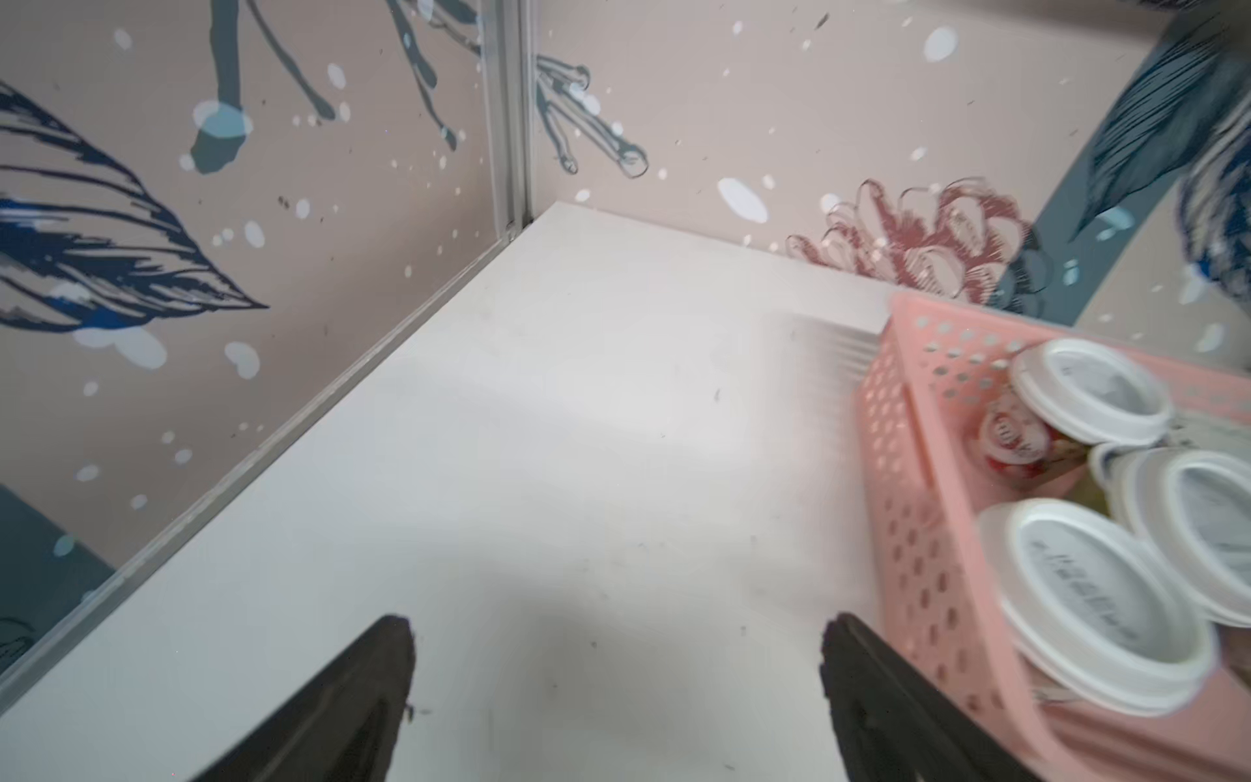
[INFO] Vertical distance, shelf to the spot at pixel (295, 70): 0.153 m
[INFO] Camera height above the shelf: 0.223 m
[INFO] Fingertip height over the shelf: 0.122 m
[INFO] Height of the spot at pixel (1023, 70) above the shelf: 0.186 m
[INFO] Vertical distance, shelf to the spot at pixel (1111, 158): 0.137 m
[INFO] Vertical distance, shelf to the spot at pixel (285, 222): 0.076 m
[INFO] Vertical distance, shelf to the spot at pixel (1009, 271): 0.032 m
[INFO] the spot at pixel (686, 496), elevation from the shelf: 0.000 m
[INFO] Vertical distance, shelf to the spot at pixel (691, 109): 0.116 m
